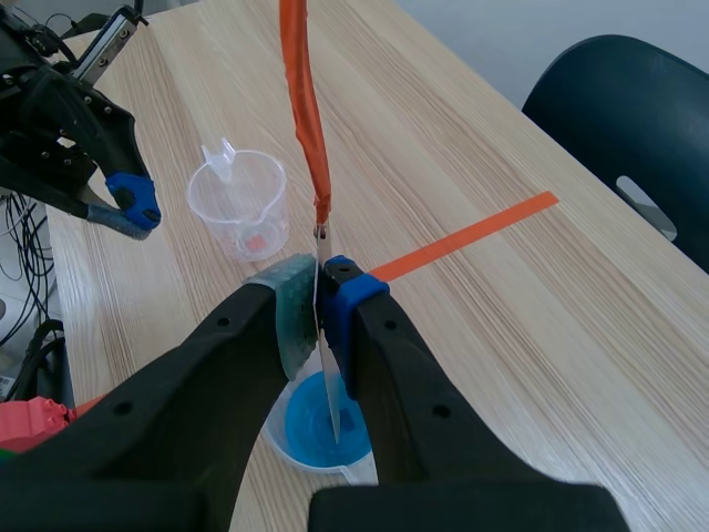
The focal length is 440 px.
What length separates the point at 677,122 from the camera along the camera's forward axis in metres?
0.498

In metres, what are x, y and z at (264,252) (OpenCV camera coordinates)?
(-0.101, -0.012, 0.451)

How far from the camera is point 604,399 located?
37.3 centimetres

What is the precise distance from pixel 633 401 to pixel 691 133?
323mm

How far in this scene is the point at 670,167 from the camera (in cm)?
50.5

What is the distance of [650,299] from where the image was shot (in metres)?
0.421

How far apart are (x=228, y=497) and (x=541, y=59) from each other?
1.073m

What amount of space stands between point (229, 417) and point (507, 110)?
0.589 metres

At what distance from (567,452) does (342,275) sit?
335mm

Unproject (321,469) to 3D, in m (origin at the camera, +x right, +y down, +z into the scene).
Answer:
(-0.028, 0.143, 0.300)

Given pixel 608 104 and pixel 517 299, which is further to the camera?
pixel 608 104

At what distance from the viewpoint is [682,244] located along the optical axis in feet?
1.631

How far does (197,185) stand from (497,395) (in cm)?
34.1

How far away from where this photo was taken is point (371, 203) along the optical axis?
0.502m

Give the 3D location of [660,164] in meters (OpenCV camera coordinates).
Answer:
(0.361, -0.120, 0.516)

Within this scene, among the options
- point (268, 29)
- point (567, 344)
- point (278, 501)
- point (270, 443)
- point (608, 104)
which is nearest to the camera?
point (278, 501)

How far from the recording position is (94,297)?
1.483 feet

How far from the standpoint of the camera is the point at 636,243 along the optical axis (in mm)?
456

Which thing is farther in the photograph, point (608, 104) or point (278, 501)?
point (608, 104)

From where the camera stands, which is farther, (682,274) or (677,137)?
(677,137)

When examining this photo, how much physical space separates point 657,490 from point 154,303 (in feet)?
1.569

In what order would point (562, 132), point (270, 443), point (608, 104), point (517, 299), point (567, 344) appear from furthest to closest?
point (562, 132) → point (608, 104) → point (517, 299) → point (567, 344) → point (270, 443)

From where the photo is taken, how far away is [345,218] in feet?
1.618
